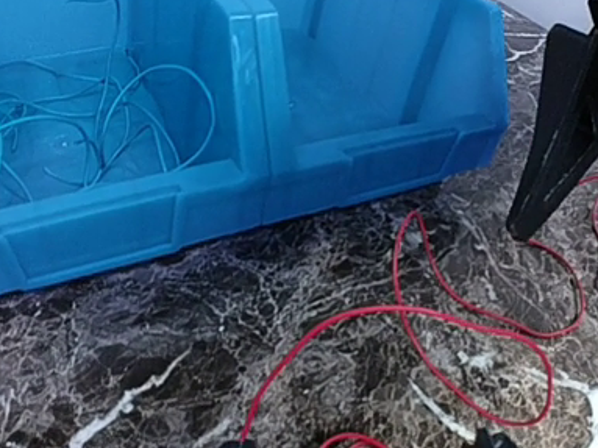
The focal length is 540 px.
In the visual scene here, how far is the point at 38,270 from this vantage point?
199 mm

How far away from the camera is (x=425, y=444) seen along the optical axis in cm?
20.5

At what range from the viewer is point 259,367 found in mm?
221

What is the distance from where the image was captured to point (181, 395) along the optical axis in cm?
20.6

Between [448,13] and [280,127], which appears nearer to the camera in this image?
[280,127]

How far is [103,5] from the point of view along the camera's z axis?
1.141 feet

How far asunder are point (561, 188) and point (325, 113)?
19.6 cm

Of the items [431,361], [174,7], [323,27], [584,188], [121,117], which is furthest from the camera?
[323,27]

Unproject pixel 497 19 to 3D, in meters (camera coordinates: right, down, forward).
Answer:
(0.109, -0.113, 0.268)

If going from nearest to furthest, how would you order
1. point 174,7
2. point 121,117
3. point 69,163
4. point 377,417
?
1. point 377,417
2. point 174,7
3. point 69,163
4. point 121,117

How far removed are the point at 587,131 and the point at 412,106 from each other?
0.526 ft

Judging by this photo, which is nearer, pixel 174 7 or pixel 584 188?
pixel 174 7

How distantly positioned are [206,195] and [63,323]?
8.7 cm

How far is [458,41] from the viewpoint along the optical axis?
29.1 centimetres

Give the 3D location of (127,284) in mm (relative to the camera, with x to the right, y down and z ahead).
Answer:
(-79, 29, 239)

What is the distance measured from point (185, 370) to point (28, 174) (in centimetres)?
14.6

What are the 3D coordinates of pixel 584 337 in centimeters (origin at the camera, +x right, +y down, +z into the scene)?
(15.1, 6.4, 25.4)

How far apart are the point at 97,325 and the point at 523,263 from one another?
227mm

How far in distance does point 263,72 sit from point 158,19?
12.0 cm

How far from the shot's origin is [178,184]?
21.0 cm

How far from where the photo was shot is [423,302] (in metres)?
0.259

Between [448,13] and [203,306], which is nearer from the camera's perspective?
[203,306]

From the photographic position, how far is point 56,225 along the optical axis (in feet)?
0.623
